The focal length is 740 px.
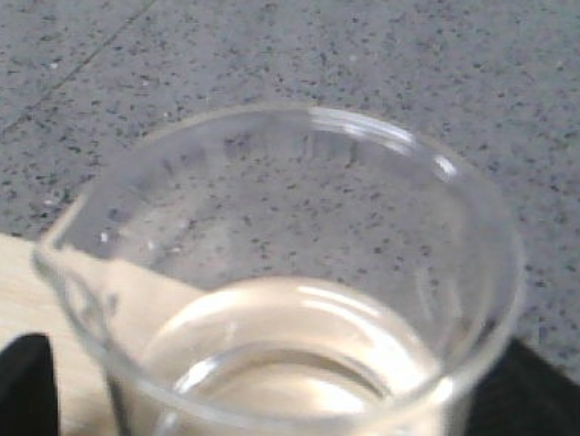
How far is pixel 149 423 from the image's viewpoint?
0.373 feet

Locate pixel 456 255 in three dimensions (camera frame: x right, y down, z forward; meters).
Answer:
(0.041, 0.009, 0.188)

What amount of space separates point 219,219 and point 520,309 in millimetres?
73

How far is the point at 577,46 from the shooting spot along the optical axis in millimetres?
273

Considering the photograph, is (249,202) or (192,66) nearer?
(249,202)

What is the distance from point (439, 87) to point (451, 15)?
5.5cm

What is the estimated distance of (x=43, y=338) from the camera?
4.30 inches

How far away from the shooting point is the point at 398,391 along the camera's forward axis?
0.122m

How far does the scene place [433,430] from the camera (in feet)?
0.367

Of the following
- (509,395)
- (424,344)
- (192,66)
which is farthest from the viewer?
(192,66)

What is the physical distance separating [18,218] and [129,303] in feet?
0.382

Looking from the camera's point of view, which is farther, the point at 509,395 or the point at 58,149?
the point at 58,149

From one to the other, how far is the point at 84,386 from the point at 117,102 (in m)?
0.128

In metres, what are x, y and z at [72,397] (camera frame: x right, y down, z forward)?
(-0.039, 0.032, 0.134)

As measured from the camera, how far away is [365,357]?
5.03 inches

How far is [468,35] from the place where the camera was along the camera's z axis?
27.9 centimetres

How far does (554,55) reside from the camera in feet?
0.878

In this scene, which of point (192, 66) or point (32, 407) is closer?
point (32, 407)

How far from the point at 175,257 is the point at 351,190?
0.098 metres

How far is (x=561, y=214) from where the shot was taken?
7.92 inches

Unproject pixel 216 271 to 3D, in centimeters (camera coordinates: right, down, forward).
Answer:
(-1.4, 1.0, 13.9)

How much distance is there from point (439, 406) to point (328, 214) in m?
0.097

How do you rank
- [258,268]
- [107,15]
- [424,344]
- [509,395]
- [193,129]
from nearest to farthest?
[509,395] < [193,129] < [424,344] < [258,268] < [107,15]
